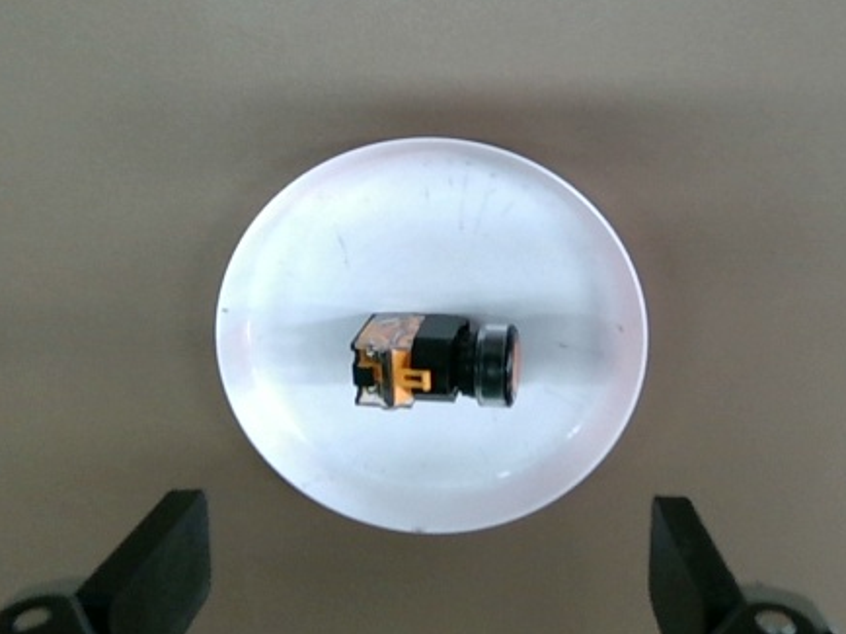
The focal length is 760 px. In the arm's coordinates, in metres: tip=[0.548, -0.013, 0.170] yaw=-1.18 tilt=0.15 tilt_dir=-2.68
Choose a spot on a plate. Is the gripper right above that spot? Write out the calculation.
Plate: pixel (410, 225)
Spot straight below the gripper: (453, 273)
Gap right in the image ≈ -0.019 m
Gap up in the image ≈ 0.022 m
Image right, in the arm's axes = (cos(yaw), sin(yaw)) = (cos(-1.18), sin(-1.18)) = (0.381, -0.925)
Image up, in the arm's axes = (-sin(yaw), cos(yaw)) = (0.925, 0.381)
Move = gap right · image right + gap up · image up = -0.019 · (0.381, -0.925) + 0.022 · (0.925, 0.381) = (0.013, 0.026) m
New position = tip + move = (0.548, -0.013) + (0.013, 0.026) = (0.561, 0.013) m
Length of the move = √(0.013² + 0.026²) = 0.029 m
Lined up (within 0.02 m)? 0.029 ≥ 0.02, so no
